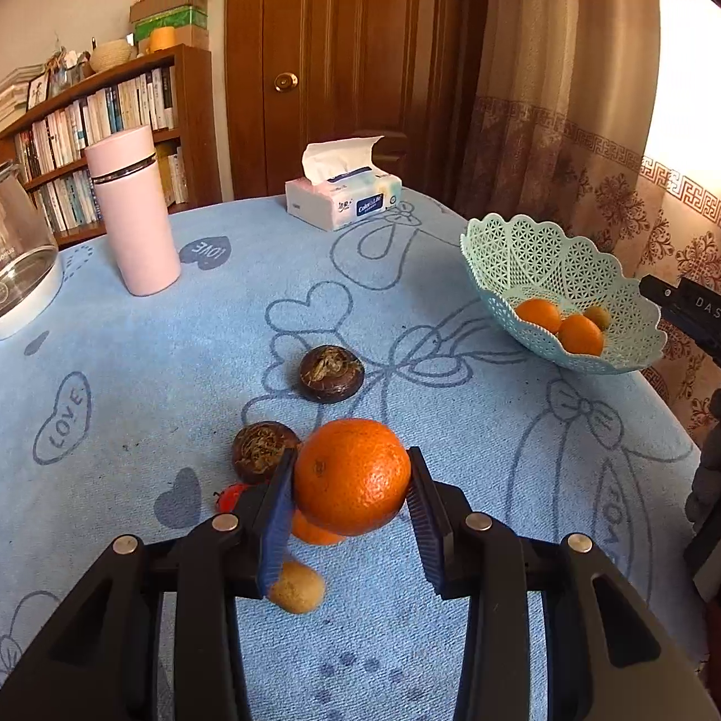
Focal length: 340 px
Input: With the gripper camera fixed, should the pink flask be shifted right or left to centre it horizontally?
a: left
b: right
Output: b
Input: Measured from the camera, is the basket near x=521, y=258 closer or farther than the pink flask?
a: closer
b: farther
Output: b
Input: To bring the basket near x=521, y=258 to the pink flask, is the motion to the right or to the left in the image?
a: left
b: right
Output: a
